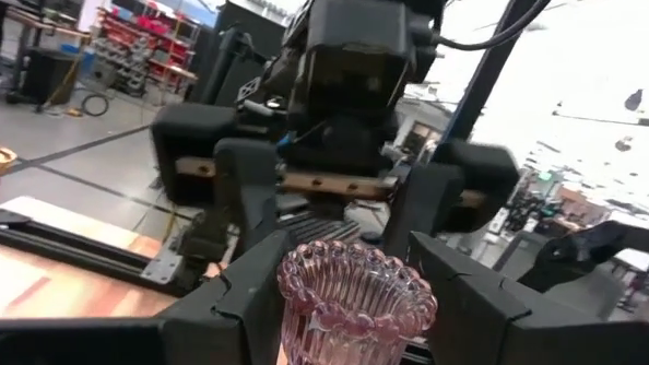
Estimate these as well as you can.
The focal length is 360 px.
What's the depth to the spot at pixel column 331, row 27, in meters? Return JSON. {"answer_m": 0.170}
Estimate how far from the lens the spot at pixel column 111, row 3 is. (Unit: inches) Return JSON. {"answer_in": 136.2}
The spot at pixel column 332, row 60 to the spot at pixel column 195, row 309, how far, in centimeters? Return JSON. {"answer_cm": 14.3}
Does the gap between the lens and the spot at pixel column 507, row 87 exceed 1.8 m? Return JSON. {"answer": true}
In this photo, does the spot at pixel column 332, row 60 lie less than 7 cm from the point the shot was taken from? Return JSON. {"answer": false}
